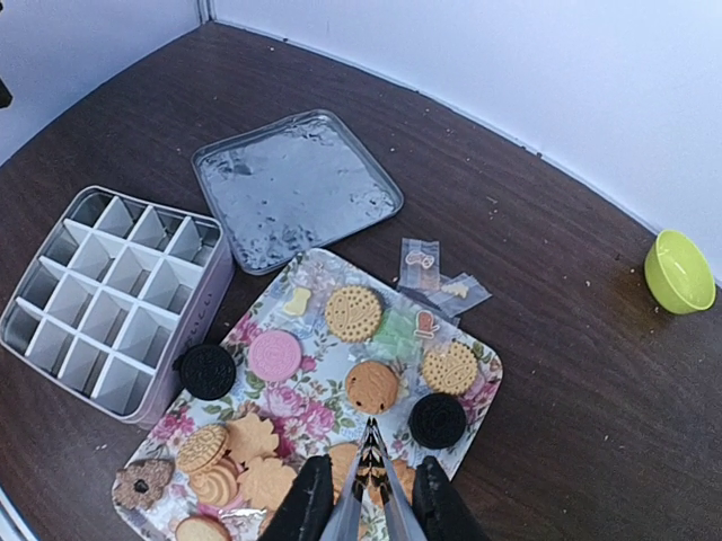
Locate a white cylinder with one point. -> No white cylinder in view.
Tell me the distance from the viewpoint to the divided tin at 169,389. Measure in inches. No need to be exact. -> 10 inches.
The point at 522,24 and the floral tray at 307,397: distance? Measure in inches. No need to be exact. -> 19 inches.
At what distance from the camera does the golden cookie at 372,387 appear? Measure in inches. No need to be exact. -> 12 inches.
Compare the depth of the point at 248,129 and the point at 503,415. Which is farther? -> The point at 248,129.
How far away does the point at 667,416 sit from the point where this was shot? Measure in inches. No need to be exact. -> 12 inches.
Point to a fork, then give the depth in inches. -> Can't see any fork.
